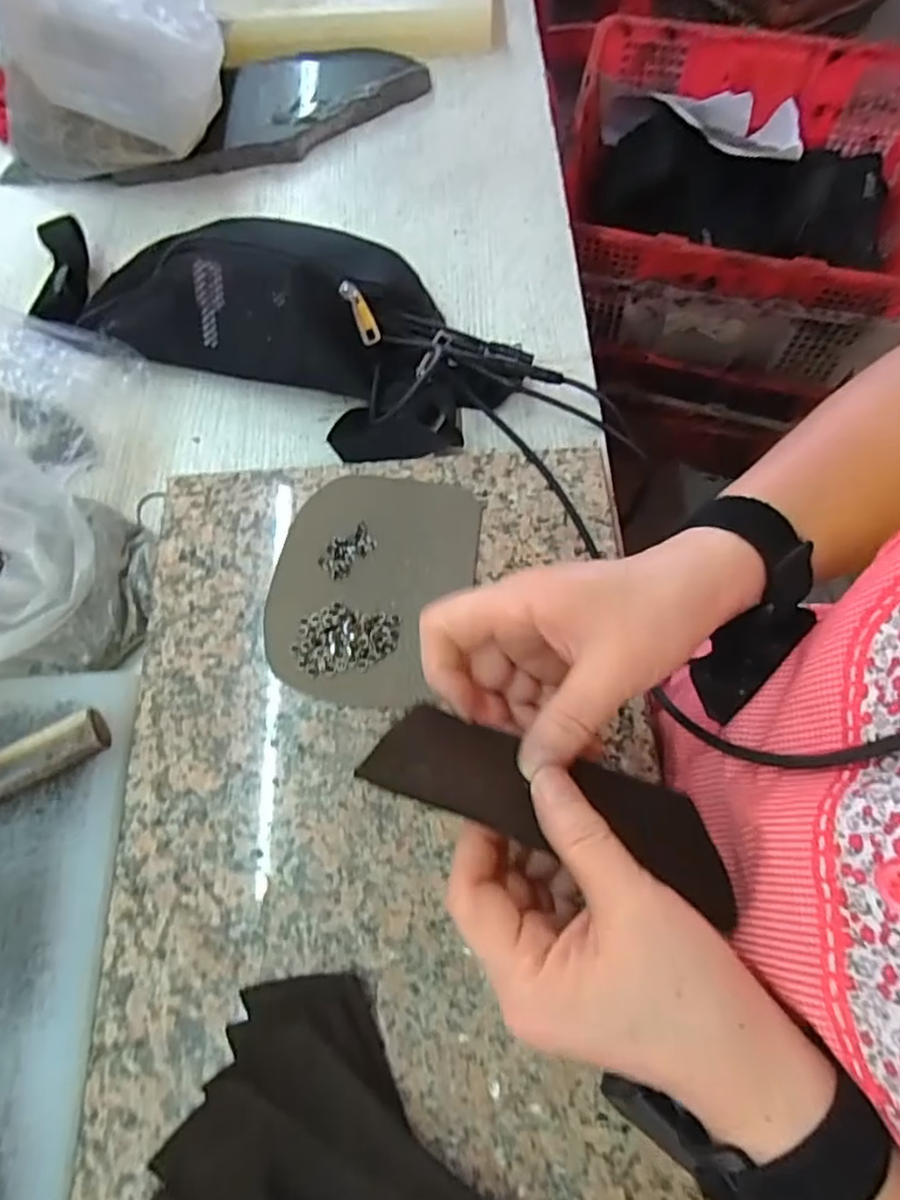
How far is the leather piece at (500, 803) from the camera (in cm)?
26.7
